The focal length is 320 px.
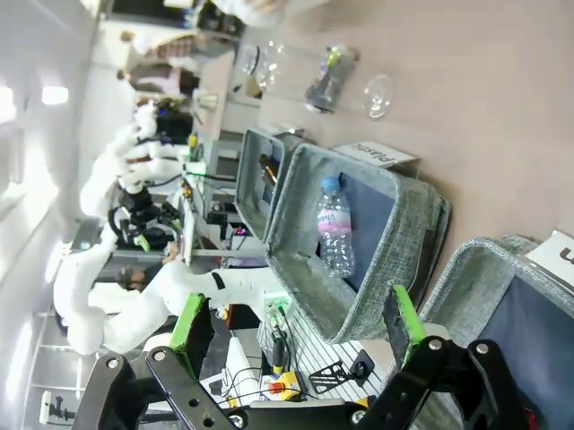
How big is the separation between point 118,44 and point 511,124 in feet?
16.60

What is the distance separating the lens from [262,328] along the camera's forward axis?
114.7 cm

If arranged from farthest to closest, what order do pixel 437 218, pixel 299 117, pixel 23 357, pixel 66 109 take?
1. pixel 66 109
2. pixel 23 357
3. pixel 299 117
4. pixel 437 218

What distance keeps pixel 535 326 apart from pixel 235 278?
32.59 inches

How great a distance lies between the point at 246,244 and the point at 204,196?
61.1 centimetres

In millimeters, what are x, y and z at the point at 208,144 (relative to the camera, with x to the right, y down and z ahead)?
(-533, -515, 2131)

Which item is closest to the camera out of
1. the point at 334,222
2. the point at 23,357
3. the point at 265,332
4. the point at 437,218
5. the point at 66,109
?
the point at 437,218

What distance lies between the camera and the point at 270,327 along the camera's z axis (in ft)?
3.40

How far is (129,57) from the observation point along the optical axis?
3930 millimetres

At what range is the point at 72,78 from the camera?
325.9cm

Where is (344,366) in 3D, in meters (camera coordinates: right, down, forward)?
(0.143, 0.364, 0.752)

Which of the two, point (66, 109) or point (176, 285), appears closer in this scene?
point (176, 285)

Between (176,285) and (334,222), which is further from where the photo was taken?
(176,285)

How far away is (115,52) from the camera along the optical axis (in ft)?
12.55

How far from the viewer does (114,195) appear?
76.4 cm

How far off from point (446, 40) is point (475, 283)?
31.3cm

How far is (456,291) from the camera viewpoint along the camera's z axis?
0.30 metres

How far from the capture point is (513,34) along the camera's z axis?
0.866ft

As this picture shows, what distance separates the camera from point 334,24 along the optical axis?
0.61 metres

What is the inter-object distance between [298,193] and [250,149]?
333 mm

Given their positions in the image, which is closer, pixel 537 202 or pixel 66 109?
pixel 537 202

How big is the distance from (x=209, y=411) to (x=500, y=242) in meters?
0.27

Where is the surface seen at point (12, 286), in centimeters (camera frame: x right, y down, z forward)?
(-259.2, 61.7, 225.7)
